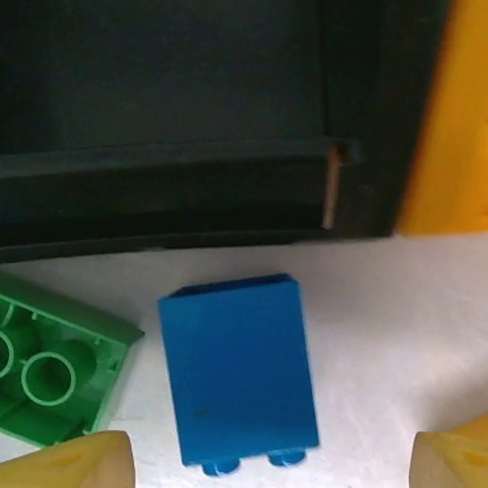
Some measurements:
If you're looking at the blue lego at x=233, y=334 in the image and want to look at the green lego at x=5, y=354 next, which way do you shift your gaze, left or right?
Left
Moving a pointer leftward across the image, is the blue lego at x=233, y=334 reached after the green lego at x=5, y=354?
No
